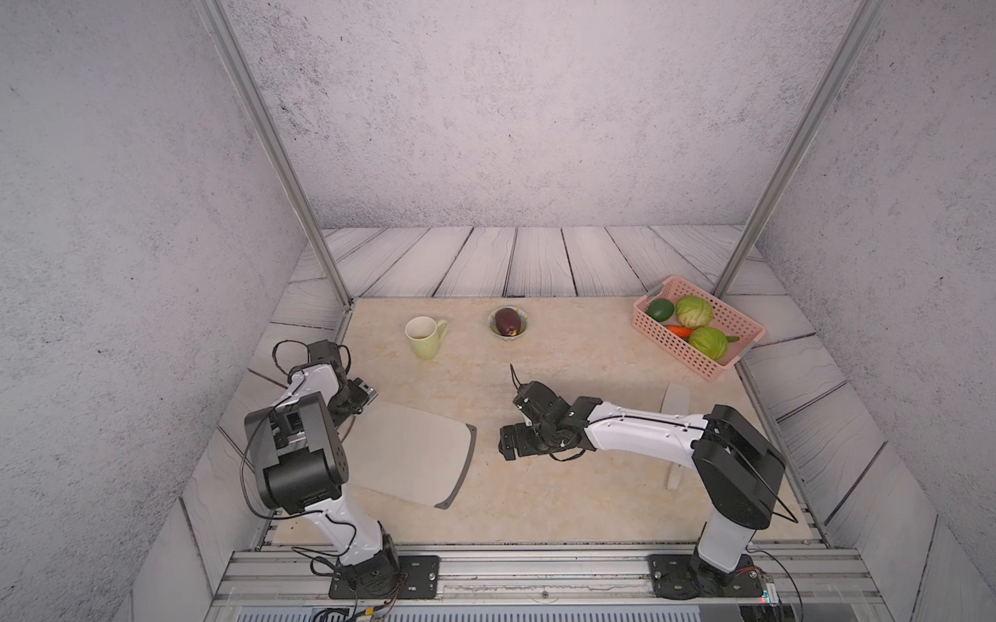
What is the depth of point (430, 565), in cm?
75.5
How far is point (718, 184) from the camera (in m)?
0.987
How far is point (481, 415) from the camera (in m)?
0.976
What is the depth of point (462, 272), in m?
1.197
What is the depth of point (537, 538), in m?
0.795
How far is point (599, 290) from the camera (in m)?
1.260
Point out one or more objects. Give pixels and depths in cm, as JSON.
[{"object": "purple eggplant", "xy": [508, 321], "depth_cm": 110.0}, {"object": "small patterned bowl", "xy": [508, 323], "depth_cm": 108.9}, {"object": "dark green avocado", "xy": [660, 310], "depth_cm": 115.1}, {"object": "orange carrot", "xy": [680, 331], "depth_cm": 111.3}, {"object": "pink plastic basket", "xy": [727, 317], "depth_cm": 111.3}]
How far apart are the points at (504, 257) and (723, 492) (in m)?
0.839
